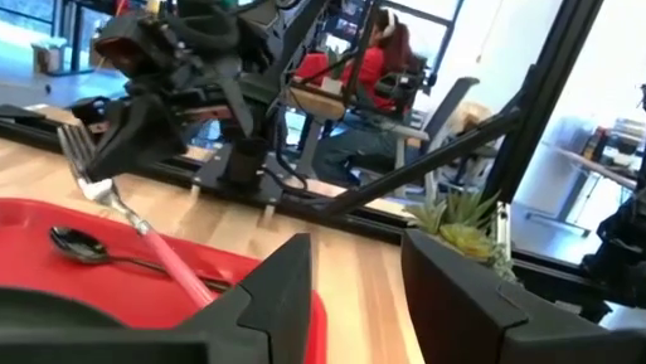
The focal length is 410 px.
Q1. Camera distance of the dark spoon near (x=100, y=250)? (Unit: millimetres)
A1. Looks like 381mm.

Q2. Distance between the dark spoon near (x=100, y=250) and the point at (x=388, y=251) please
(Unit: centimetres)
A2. Around 36.6cm.

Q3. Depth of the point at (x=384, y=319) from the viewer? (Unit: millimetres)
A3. 432mm, roughly.

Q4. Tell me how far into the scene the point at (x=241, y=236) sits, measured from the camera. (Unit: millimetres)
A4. Its depth is about 504mm.

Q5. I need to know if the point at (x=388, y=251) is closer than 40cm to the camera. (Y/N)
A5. N

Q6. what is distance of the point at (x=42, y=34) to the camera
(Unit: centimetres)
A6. I'd say 395.2cm.

